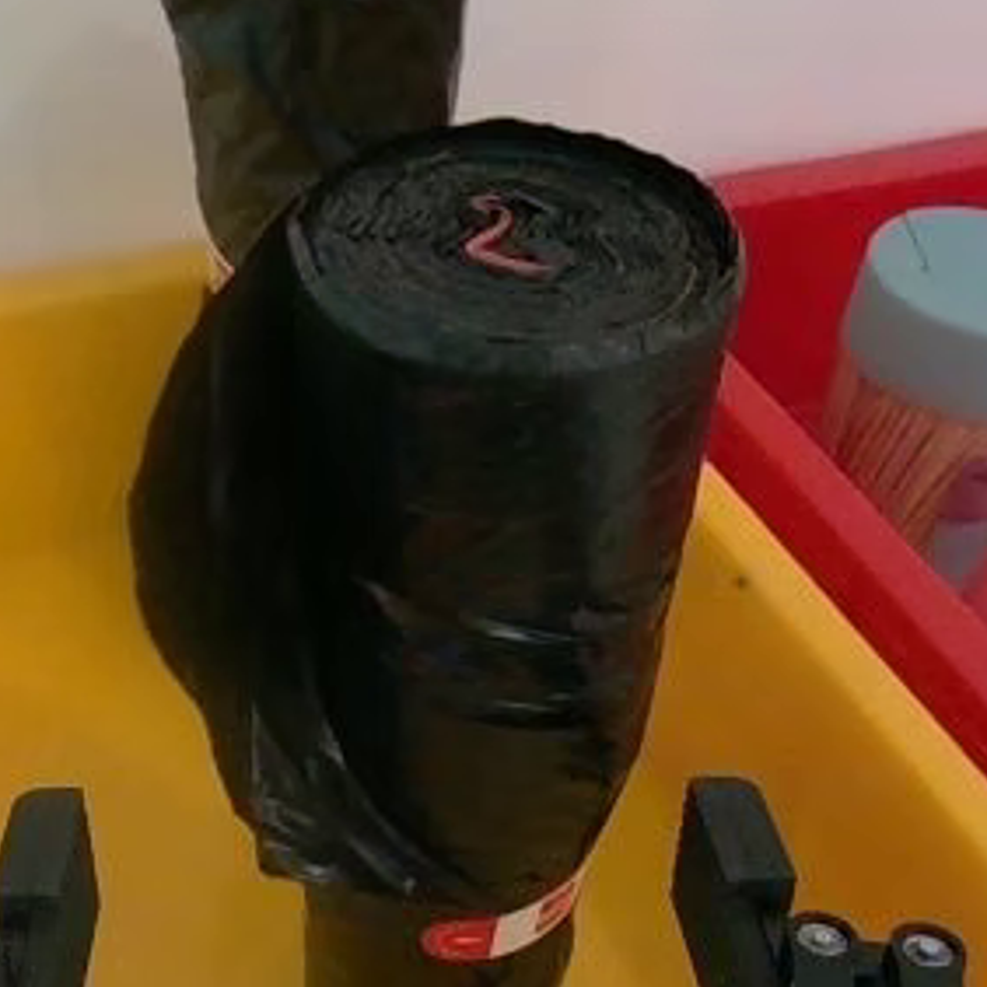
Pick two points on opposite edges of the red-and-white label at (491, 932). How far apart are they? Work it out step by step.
Real size: about 2.0 cm
Endpoints: (431, 954), (573, 904)
Size in pixels = sqrt((573 - 431)^2 + (954 - 904)^2) = 151 px
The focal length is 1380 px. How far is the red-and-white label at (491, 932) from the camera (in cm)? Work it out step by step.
Depth = focal length * real size / size in pixels = 1380 * 2.0 / 151 = 18.3 cm
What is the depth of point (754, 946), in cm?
15.0
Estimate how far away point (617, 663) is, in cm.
14.7
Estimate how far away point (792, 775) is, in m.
0.232
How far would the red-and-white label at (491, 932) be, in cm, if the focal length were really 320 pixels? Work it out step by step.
Depth = focal length * real size / size in pixels = 320 * 2.0 / 151 = 4.2 cm
